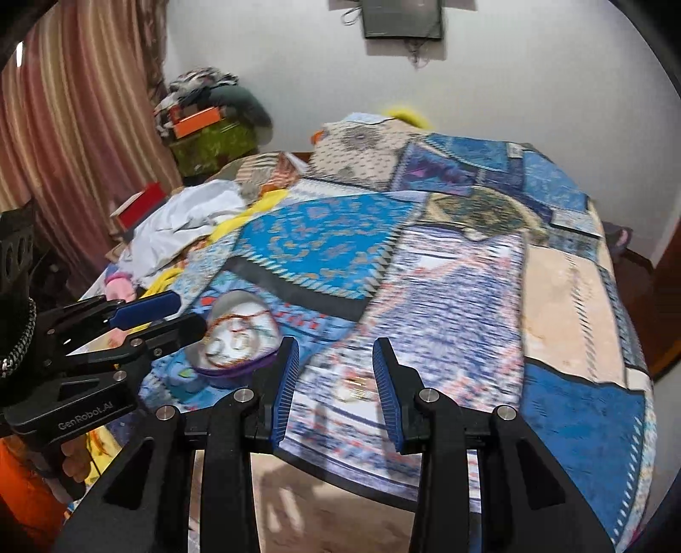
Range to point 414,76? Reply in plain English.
I'd say 100.3 cm.

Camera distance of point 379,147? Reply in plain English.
Looks like 57.7 cm.

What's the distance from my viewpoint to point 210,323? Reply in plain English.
25.3 cm or so.

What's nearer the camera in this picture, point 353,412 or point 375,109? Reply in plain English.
point 353,412

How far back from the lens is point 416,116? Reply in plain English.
It's about 117.4 cm away.

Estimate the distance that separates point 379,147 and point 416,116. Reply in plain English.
Around 89.4 cm, point to point.

